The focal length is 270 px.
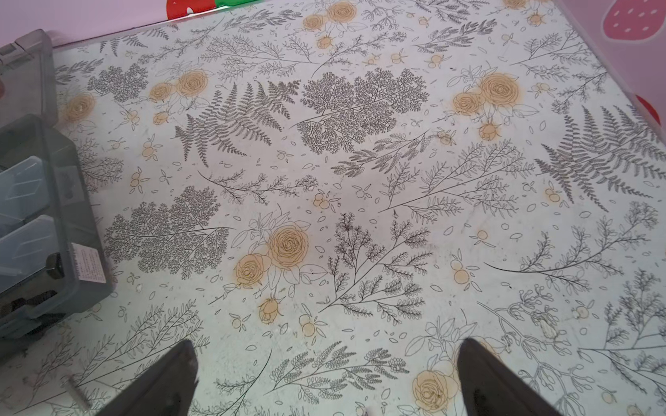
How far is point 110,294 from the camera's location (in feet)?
0.83

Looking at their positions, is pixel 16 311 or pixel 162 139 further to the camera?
pixel 162 139

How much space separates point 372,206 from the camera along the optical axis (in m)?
0.27

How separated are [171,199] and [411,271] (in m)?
0.25

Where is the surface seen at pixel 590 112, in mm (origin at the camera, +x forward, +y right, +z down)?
(287, 270, -93)

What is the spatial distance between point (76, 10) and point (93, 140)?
0.20 m

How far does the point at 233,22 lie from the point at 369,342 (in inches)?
16.25

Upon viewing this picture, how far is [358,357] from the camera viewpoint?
0.734 feet

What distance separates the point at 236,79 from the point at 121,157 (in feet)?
0.52

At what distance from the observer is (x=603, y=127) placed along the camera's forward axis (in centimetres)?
28.1

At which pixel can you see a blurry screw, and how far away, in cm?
(76, 393), 22.6 cm

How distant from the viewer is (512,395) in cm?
7.1

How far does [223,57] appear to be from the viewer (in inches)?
13.73

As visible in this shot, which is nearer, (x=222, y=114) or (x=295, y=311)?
(x=295, y=311)

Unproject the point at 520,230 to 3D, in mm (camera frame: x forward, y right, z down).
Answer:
(251, 172, 19)

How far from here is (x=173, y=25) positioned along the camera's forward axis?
37.6 cm

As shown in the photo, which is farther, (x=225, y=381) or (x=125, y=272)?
(x=125, y=272)

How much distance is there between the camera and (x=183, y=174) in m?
0.29
